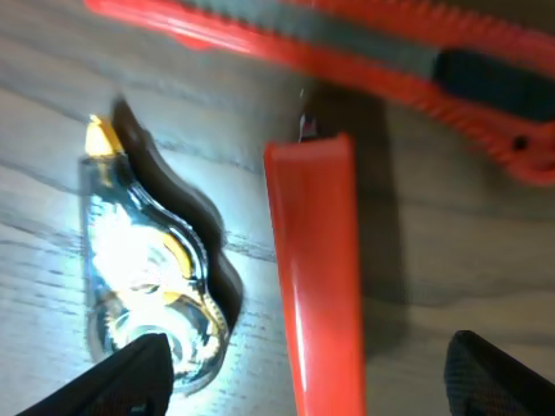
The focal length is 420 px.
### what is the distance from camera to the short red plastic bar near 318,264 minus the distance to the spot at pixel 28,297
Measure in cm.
-5.0 centimeters

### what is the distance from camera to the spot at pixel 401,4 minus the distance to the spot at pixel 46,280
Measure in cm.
-4.9 centimeters

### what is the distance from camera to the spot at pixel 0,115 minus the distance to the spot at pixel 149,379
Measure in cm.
4.7 centimeters

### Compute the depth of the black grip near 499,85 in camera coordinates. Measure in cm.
10.6 centimeters

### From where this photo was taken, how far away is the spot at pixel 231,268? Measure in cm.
14.5 centimeters

